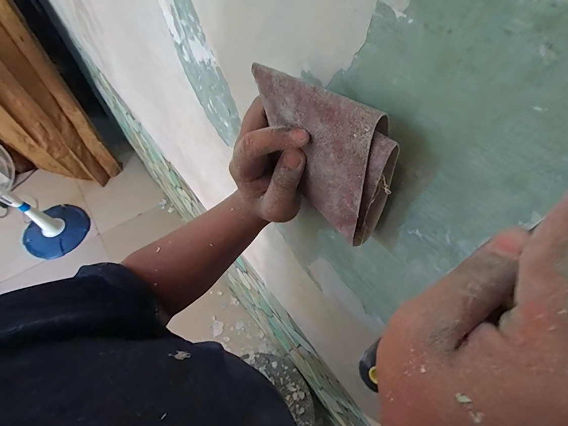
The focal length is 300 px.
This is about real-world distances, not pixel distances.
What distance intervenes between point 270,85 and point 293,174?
7.0 centimetres

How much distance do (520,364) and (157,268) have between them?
360 millimetres

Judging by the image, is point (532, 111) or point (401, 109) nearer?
point (532, 111)

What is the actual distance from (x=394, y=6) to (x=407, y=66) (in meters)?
0.029

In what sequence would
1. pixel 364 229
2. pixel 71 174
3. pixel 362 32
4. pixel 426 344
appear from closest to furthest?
pixel 426 344, pixel 362 32, pixel 364 229, pixel 71 174

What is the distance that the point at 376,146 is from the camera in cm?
16.7

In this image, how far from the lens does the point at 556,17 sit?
0.348 ft

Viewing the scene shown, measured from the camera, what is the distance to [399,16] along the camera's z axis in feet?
0.495

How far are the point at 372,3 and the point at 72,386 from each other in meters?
0.300

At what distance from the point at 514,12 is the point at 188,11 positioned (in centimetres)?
33.1

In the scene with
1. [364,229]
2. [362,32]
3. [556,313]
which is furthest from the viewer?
[364,229]

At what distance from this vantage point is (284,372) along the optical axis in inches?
53.49

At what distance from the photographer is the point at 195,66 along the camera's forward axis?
1.329ft

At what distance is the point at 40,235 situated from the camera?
1.970 meters

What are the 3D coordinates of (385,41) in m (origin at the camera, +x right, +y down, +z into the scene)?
(0.056, -0.094, 0.164)

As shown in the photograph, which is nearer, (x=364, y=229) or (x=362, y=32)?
(x=362, y=32)

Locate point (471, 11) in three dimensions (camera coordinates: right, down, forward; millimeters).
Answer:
(79, -84, 125)

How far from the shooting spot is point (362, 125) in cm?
16.4

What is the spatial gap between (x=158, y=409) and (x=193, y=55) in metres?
0.393

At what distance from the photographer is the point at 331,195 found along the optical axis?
23.0 centimetres

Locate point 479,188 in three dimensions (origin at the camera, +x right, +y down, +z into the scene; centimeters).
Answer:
(11.0, -1.4, 16.9)

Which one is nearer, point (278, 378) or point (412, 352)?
point (412, 352)

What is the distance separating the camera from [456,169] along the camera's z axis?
17.4 cm
